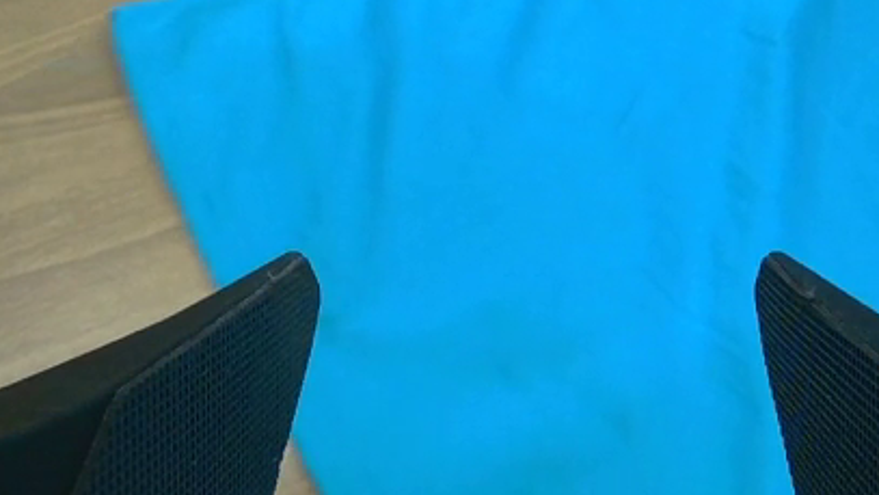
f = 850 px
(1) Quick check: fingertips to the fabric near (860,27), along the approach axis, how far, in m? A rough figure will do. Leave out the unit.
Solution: 0.25
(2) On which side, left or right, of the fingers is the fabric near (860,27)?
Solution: right
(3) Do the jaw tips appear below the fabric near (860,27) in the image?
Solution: yes
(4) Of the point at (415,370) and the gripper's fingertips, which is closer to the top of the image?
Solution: the gripper's fingertips
